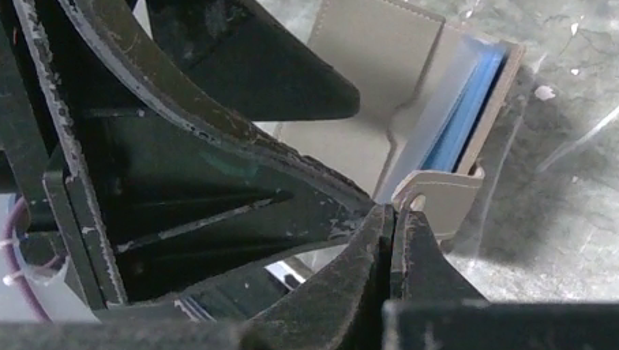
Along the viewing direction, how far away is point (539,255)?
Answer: About 23.5 cm.
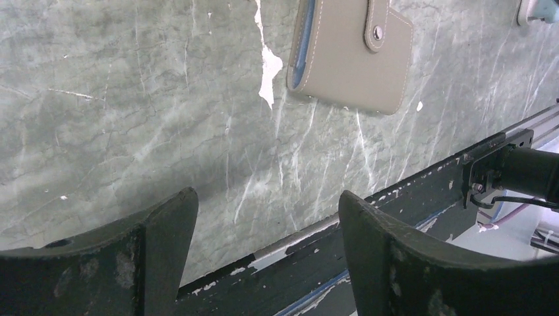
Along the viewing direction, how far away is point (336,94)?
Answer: About 19.7 cm.
